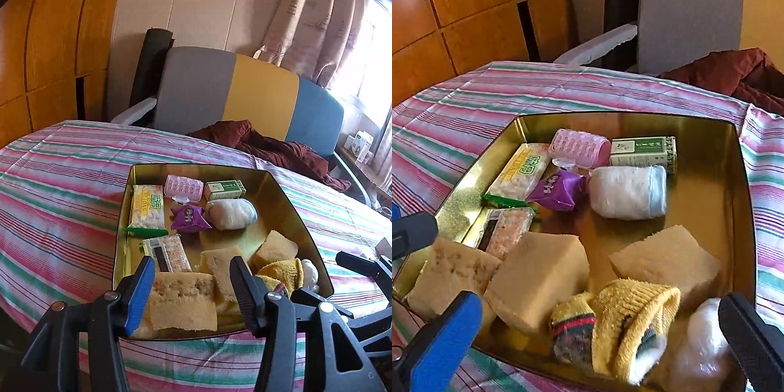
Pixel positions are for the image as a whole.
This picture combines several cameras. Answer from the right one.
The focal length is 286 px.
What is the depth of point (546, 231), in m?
0.28
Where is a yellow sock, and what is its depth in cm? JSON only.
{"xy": [629, 330], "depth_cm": 14.2}
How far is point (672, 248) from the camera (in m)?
0.20
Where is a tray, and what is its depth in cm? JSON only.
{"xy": [744, 210], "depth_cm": 20.9}
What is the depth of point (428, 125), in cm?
52.4
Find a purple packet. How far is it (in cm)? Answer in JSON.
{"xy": [557, 189], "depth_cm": 27.2}
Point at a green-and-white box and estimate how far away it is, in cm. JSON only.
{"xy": [645, 152], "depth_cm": 29.4}
